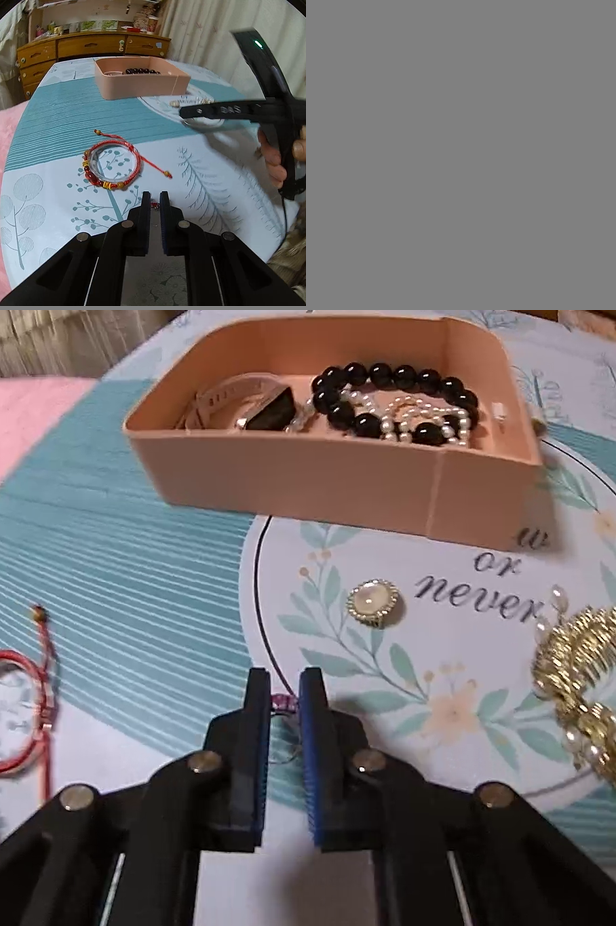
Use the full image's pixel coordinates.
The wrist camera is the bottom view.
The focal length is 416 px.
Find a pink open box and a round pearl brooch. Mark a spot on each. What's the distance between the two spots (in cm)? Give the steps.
Pink open box: pixel (350, 484), depth ≈ 15.8 cm
Round pearl brooch: pixel (373, 604), depth ≈ 15.1 cm
Offset across the image ≈ 4.6 cm
Depth offset = 15.8 - 15.1 = 0.7 cm
Total distance = √(offset across the image² + depth offset²) = √(4.6² + 0.7²) = 4.7 cm
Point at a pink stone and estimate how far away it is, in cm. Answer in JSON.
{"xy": [285, 703], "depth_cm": 13.7}
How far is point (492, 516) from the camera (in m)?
0.146
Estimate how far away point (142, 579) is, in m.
0.181
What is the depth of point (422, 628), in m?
0.146
